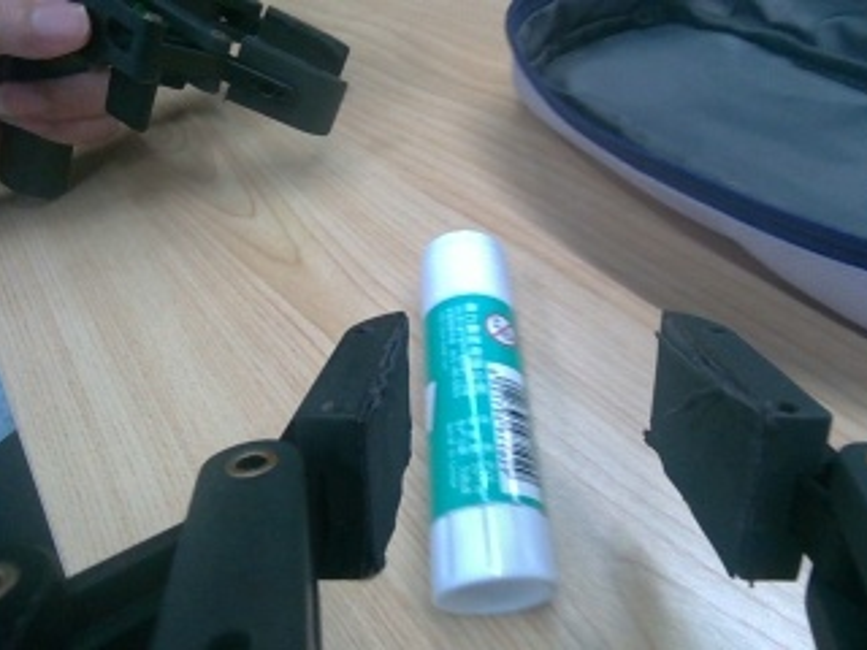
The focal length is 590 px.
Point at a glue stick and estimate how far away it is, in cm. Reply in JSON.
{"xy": [491, 545], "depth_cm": 10.9}
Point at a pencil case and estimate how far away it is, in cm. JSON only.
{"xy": [838, 125], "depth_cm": 20.3}
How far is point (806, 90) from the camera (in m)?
0.22
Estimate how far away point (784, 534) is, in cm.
7.4
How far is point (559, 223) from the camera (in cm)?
20.2
